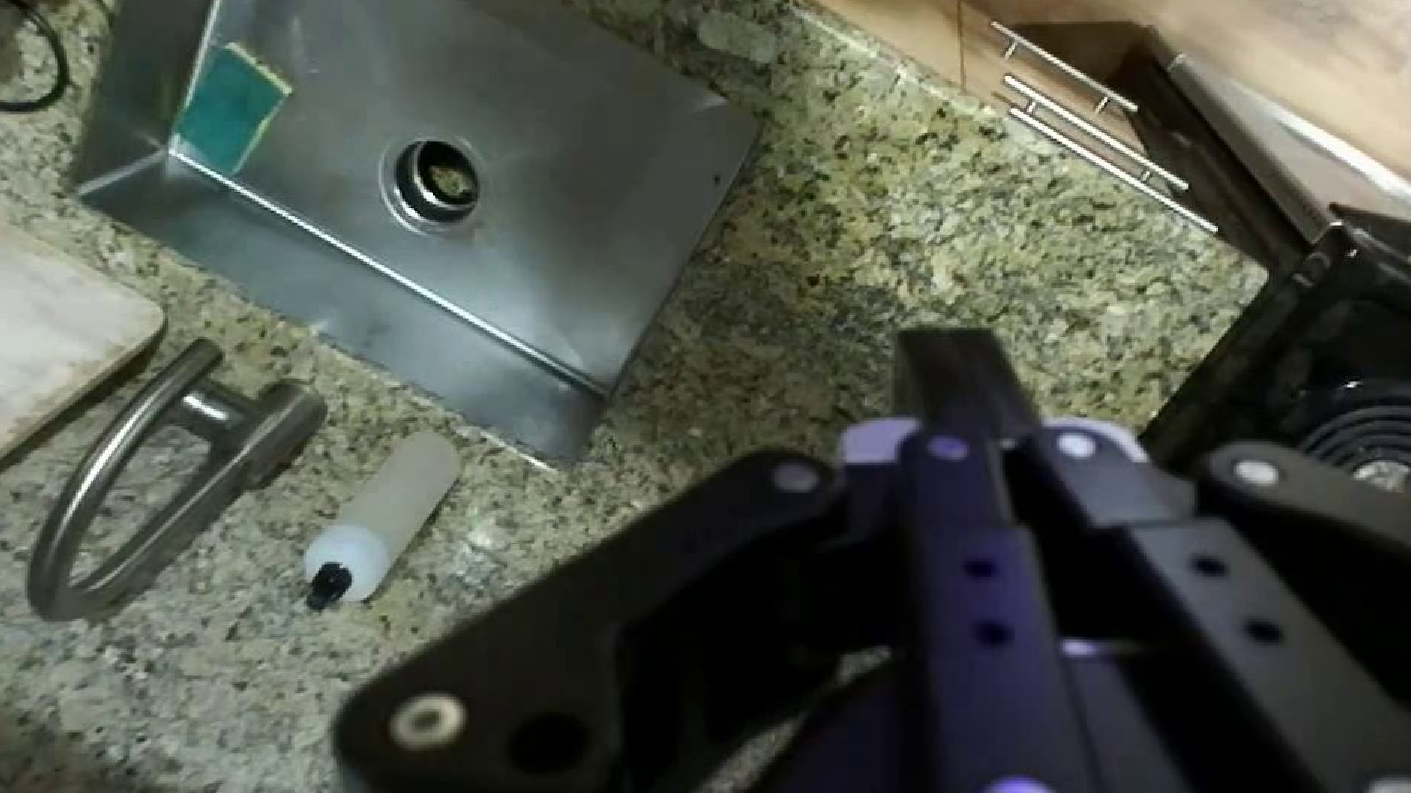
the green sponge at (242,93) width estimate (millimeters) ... 75
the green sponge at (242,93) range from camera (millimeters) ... 1065
